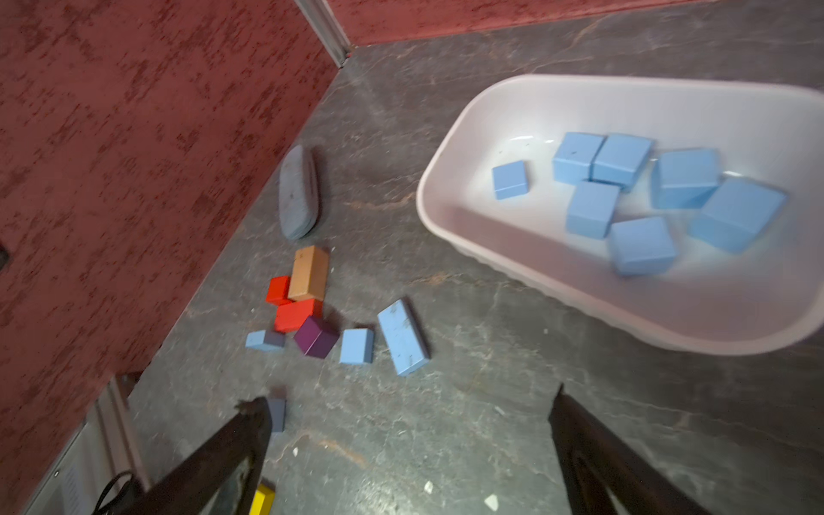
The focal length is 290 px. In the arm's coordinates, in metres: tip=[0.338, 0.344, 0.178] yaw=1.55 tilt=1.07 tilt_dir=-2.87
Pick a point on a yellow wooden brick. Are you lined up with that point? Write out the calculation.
Yellow wooden brick: at (307, 283)
Going straight down, the gripper lands at: (505, 428)
Offset right in the picture ≈ -0.194 m
Offset up in the picture ≈ 0.135 m
Picture right, in the arm's axes = (cos(yaw), sin(yaw)) = (cos(1.55), sin(1.55)) = (0.021, 1.000)
Picture up, in the arm's axes = (-sin(yaw), cos(yaw)) = (-1.000, 0.021)
Move = offset right * picture right + offset up * picture up = -0.194 * (0.021, 1.000) + 0.135 * (-1.000, 0.021) = (-0.139, -0.191) m
New position = tip + move = (0.338, 0.344) + (-0.139, -0.191) = (0.199, 0.153) m
Distance to move = sqrt((-0.139)^2 + (-0.191)^2) = 0.236 m
Lined up (within 0.02 m)? 0.236 >= 0.02, so no
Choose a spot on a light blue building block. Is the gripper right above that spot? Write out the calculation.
Light blue building block: at (593, 202)
Going straight down, the gripper lands at: (505, 428)
Offset right in the picture ≈ 0.096 m
Offset up in the picture ≈ 0.141 m
Picture right, in the arm's axes = (cos(yaw), sin(yaw)) = (cos(1.55), sin(1.55)) = (0.021, 1.000)
Picture up, in the arm's axes = (-sin(yaw), cos(yaw)) = (-1.000, 0.021)
Move = offset right * picture right + offset up * picture up = 0.096 * (0.021, 1.000) + 0.141 * (-1.000, 0.021) = (-0.139, 0.099) m
New position = tip + move = (0.338, 0.344) + (-0.139, 0.099) = (0.199, 0.443) m
Distance to move = sqrt((-0.139)^2 + 0.099^2) = 0.171 m
Lined up (within 0.02 m)? 0.171 >= 0.02, so no
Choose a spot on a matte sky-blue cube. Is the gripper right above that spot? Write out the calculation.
Matte sky-blue cube: at (579, 147)
Going straight down, the gripper lands at: (505, 428)
Offset right in the picture ≈ 0.101 m
Offset up in the picture ≈ 0.195 m
Picture right, in the arm's axes = (cos(yaw), sin(yaw)) = (cos(1.55), sin(1.55)) = (0.021, 1.000)
Picture up, in the arm's axes = (-sin(yaw), cos(yaw)) = (-1.000, 0.021)
Move = offset right * picture right + offset up * picture up = 0.101 * (0.021, 1.000) + 0.195 * (-1.000, 0.021) = (-0.193, 0.105) m
New position = tip + move = (0.338, 0.344) + (-0.193, 0.105) = (0.145, 0.449) m
Distance to move = sqrt((-0.193)^2 + 0.105^2) = 0.220 m
Lined up (within 0.02 m)? 0.220 >= 0.02, so no
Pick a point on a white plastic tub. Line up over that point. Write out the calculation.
White plastic tub: at (725, 304)
Going straight down, the gripper lands at: (505, 428)
Offset right in the picture ≈ 0.152 m
Offset up in the picture ≈ 0.065 m
Picture right, in the arm's axes = (cos(yaw), sin(yaw)) = (cos(1.55), sin(1.55)) = (0.021, 1.000)
Picture up, in the arm's axes = (-sin(yaw), cos(yaw)) = (-1.000, 0.021)
Move = offset right * picture right + offset up * picture up = 0.152 * (0.021, 1.000) + 0.065 * (-1.000, 0.021) = (-0.062, 0.153) m
New position = tip + move = (0.338, 0.344) + (-0.062, 0.153) = (0.276, 0.497) m
Distance to move = sqrt((-0.062)^2 + 0.153^2) = 0.165 m
Lined up before moving (within 0.02 m)? 0.165 >= 0.02, so no
